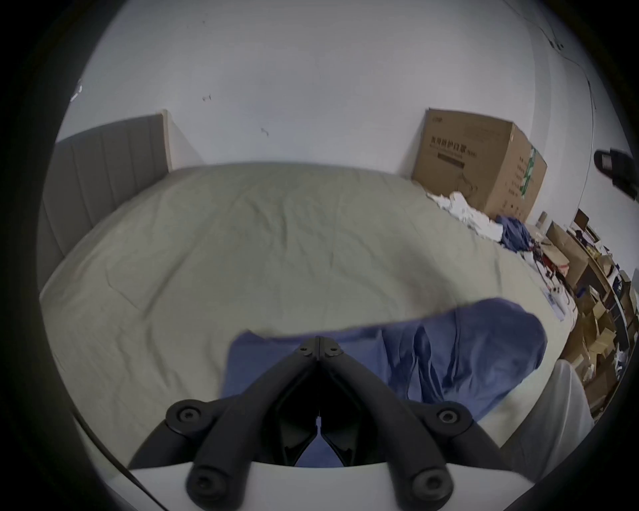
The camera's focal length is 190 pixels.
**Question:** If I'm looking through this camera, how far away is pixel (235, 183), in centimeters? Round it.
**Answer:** About 59 cm.

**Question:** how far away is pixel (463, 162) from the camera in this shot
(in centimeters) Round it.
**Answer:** About 64 cm.

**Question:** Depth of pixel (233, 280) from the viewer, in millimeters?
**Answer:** About 254 mm.

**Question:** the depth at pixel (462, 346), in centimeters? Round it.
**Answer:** About 17 cm.

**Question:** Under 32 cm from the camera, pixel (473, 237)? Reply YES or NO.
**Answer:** NO.

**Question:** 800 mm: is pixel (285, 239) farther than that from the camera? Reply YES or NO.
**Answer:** NO.

